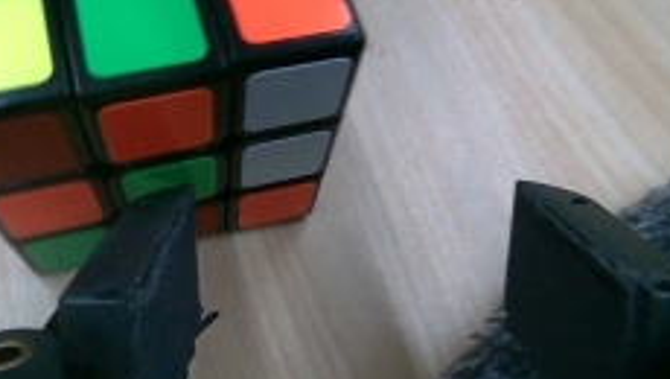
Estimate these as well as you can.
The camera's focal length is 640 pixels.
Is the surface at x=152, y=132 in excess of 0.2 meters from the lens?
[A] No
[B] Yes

A

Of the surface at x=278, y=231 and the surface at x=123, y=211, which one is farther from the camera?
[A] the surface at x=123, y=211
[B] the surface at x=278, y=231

B

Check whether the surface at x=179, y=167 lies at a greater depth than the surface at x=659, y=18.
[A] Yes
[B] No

B

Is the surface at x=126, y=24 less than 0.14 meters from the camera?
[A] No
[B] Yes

B

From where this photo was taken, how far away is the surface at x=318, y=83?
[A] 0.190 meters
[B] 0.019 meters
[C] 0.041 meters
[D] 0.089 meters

D

